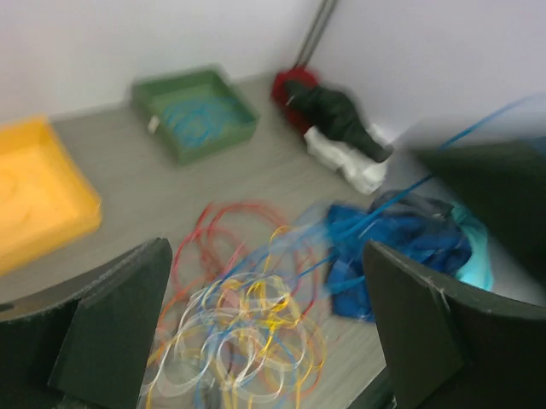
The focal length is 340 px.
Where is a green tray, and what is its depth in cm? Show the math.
Position in the image: (200, 115)
Edge pixels: (148, 128), (239, 92)
Apparent span = √((239 − 148)² + (128 − 92)²) = 98 px
True span ≈ 21.4 cm
Distance = focal length × true span / apparent span = 340 × 21.4 / 98 = 74.2 cm
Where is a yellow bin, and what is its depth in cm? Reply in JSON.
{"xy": [49, 206], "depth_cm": 53.4}
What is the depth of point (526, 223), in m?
0.138
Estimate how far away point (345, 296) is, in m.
0.605
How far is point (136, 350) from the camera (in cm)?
11.1
